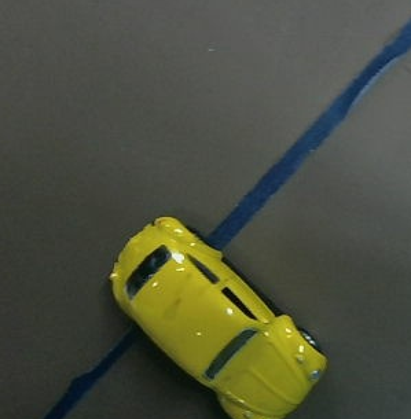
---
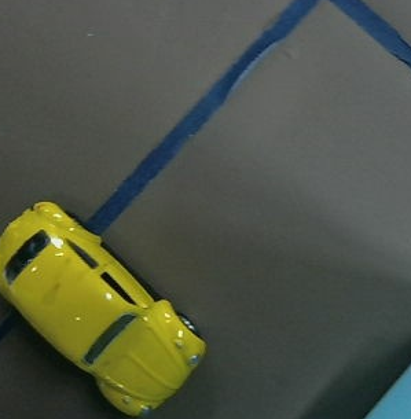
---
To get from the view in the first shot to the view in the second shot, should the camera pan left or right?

right

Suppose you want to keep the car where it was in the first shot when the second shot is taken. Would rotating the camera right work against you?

yes

